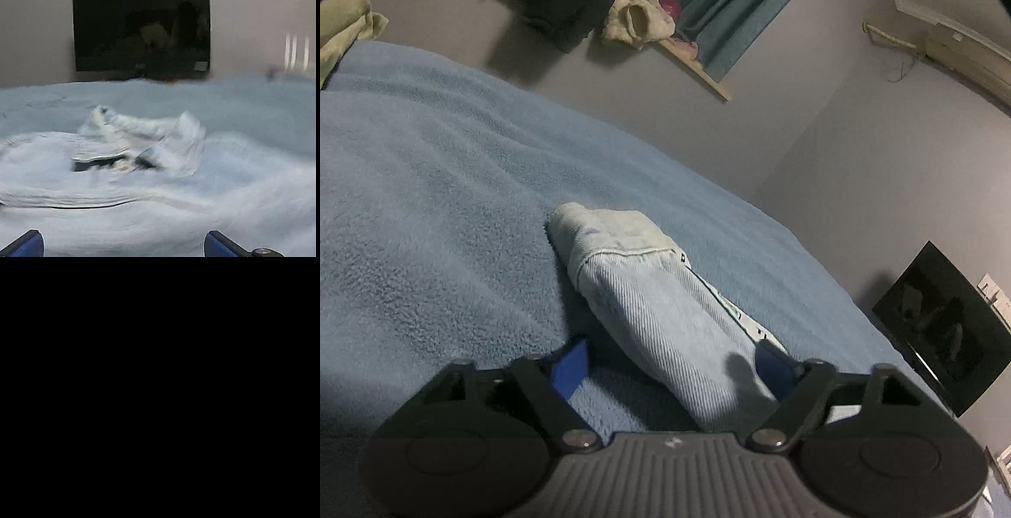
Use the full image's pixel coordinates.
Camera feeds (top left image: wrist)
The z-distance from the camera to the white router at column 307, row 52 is 1.82 metres.
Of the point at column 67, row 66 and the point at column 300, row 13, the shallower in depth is the point at column 300, row 13.
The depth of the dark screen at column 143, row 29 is 1.85 metres.
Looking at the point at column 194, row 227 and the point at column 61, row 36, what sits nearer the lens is the point at column 194, row 227.
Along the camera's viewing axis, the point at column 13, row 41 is 2.12 metres out.
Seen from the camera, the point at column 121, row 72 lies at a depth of 1.94 metres.
